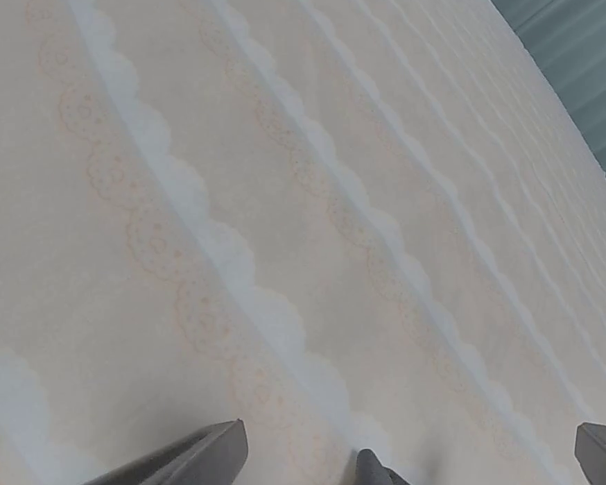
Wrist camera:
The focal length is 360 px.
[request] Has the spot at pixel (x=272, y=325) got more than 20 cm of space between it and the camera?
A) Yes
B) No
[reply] B
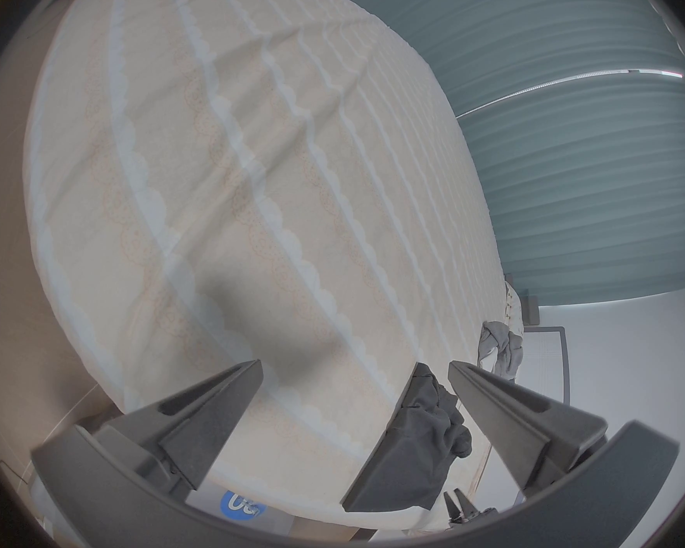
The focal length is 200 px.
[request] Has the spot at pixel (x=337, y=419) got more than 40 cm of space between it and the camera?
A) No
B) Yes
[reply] A
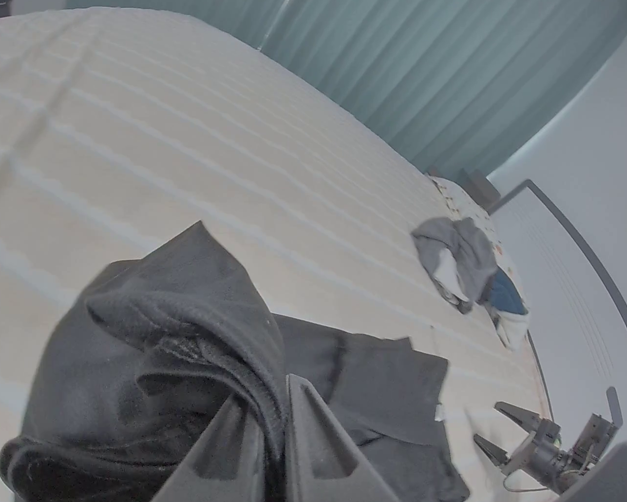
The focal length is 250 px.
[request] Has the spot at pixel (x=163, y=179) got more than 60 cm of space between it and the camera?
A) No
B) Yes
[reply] A
